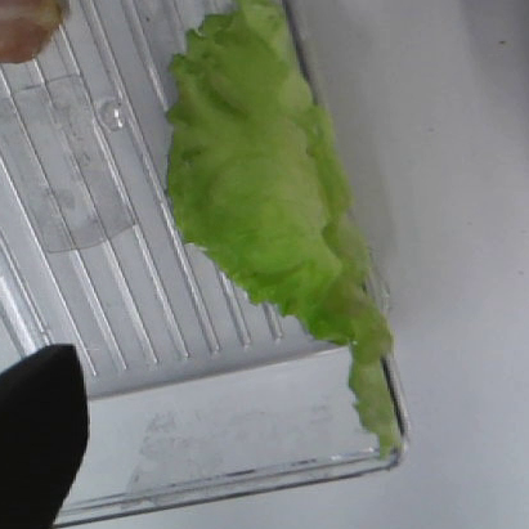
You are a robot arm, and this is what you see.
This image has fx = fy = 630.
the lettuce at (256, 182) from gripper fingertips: 8.1 cm
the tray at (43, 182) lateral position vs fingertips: left 9.2 cm
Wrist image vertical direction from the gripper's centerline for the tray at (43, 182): up
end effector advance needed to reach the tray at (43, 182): 9.4 cm
